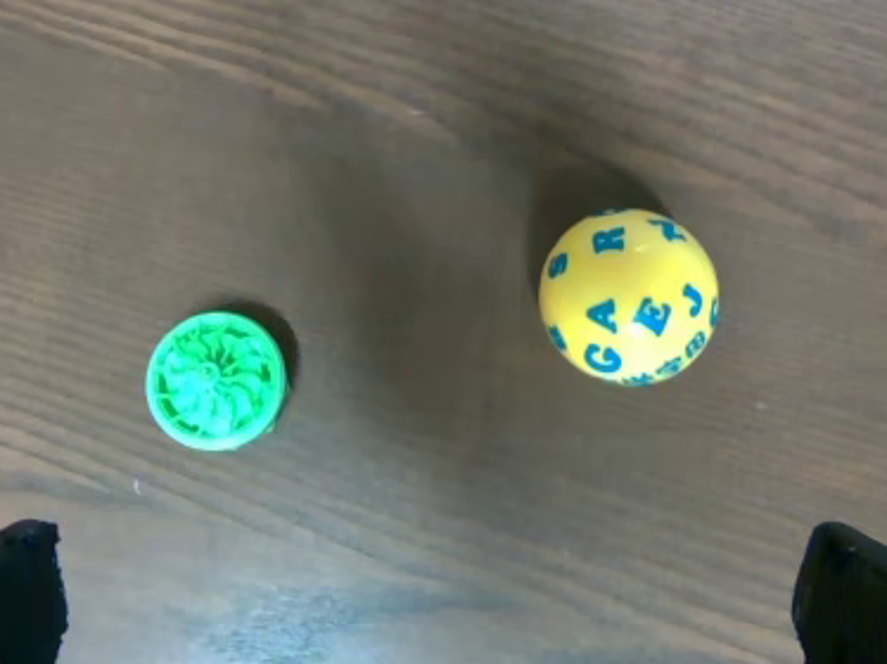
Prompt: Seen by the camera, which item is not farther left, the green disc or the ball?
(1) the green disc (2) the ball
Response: (2) the ball

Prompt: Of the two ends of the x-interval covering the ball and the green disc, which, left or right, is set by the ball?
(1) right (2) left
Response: (1) right

